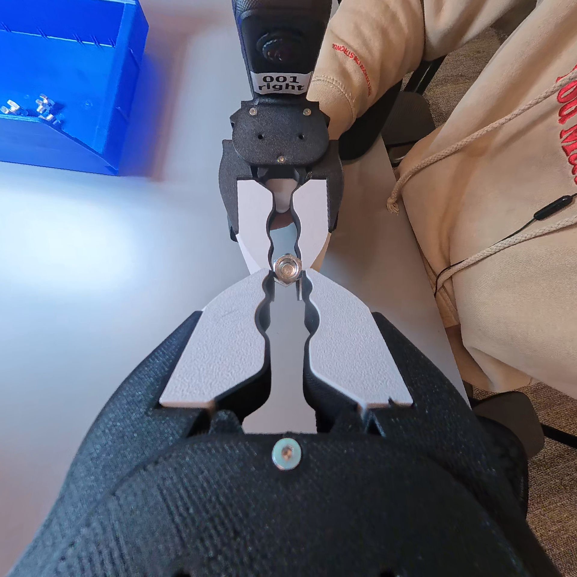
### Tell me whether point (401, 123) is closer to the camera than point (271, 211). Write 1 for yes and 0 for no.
0

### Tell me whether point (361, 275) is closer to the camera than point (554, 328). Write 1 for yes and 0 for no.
0

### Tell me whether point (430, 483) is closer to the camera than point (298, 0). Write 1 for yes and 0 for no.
1

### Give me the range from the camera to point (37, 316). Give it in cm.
around 28.1cm

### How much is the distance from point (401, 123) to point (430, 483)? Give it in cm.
around 51.9cm

